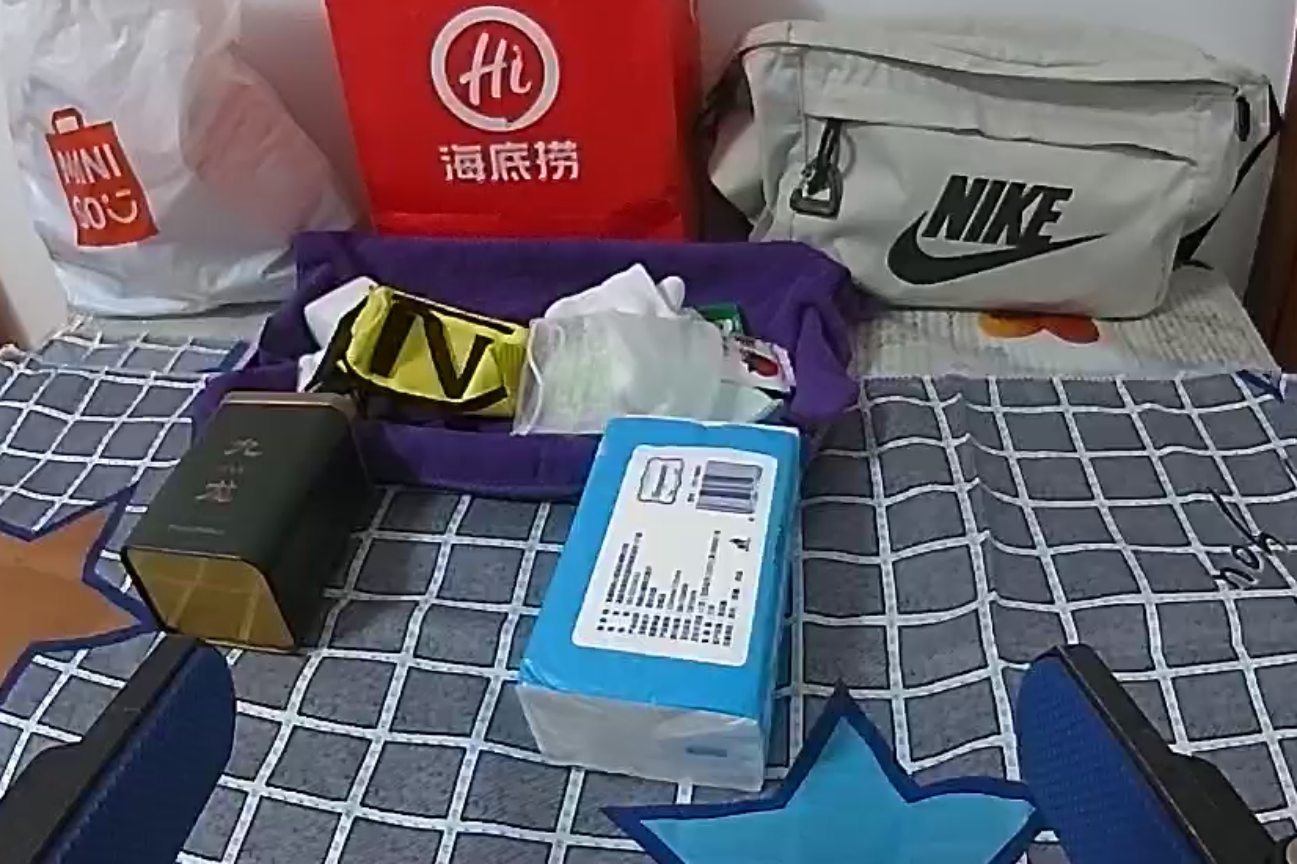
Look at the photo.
Query: What's the camera depth reading for the red paper bag at (507,18)? Tell me briefly.
Result: That's 56.9 centimeters.
Query: Work out how far the blue box at (647,669) is from the red paper bag at (507,18). Tell me briefly.
Result: My estimate is 41.1 centimeters.
Query: Determine the physical width of the blue box. Tell me briefly.
Result: Somewhere near 9.0 centimeters.
Query: So how far away from us is the blue box in this picture? Tell me briefly.
Result: 33.1 centimeters from the camera.
